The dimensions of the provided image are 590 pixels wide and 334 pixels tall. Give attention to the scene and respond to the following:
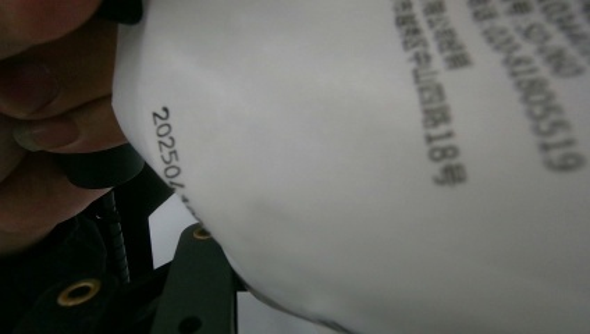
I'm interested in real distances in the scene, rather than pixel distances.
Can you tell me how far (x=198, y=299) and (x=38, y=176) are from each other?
3.23 inches

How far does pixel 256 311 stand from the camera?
0.649ft

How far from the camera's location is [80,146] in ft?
0.313

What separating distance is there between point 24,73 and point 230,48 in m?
0.060

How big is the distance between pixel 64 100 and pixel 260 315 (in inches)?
6.42

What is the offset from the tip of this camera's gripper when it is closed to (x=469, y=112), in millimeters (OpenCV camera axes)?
(19, -17, -65)

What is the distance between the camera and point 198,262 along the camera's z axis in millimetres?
82

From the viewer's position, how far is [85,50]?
8.5 cm

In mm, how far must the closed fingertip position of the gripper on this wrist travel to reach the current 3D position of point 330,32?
65

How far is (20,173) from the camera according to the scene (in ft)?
0.340

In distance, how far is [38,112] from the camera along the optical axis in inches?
3.24

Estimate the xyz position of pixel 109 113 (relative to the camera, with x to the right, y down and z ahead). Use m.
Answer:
(-0.059, -0.017, 0.096)

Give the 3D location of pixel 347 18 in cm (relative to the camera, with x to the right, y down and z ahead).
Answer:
(1.1, -3.0, 6.0)

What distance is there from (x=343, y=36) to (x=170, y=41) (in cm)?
3.9

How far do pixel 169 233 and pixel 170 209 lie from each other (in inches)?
1.84

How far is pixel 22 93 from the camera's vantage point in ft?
0.257

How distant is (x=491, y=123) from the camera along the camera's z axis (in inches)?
1.84

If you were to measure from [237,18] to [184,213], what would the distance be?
1.047ft

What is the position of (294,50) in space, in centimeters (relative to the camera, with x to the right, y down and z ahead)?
(0.0, -2.2, 5.7)

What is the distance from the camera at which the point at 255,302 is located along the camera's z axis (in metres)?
0.204
